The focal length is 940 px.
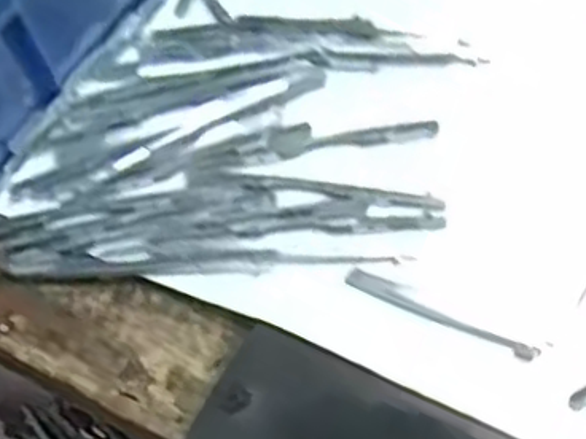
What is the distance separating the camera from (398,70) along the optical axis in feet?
1.327

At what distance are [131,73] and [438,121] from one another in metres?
0.132

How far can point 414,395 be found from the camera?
32.3cm

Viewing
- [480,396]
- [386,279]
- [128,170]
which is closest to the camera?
[480,396]

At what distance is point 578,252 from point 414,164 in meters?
0.075

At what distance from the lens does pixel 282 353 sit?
0.333 metres

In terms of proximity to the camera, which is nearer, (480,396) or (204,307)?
(480,396)

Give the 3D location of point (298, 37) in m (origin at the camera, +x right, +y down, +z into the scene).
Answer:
(0.004, -0.076, 0.409)

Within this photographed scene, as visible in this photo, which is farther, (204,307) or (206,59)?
(206,59)

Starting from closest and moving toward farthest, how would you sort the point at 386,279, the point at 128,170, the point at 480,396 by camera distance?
the point at 480,396 < the point at 386,279 < the point at 128,170

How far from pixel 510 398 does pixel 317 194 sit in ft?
0.370

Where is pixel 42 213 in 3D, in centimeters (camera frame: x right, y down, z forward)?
(-9.5, -0.1, 38.7)

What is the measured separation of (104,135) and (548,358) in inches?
7.83

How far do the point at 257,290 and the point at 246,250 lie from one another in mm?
18

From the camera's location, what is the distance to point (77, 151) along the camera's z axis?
398 millimetres

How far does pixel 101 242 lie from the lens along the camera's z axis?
37.5 centimetres

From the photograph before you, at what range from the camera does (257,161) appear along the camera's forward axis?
387mm

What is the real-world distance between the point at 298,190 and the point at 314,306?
0.054 meters

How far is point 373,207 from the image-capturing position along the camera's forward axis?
370mm

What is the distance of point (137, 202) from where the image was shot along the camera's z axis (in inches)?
15.02

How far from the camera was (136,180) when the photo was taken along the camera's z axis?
0.388m

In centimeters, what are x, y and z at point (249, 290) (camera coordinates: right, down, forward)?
(-1.5, 2.7, 35.3)
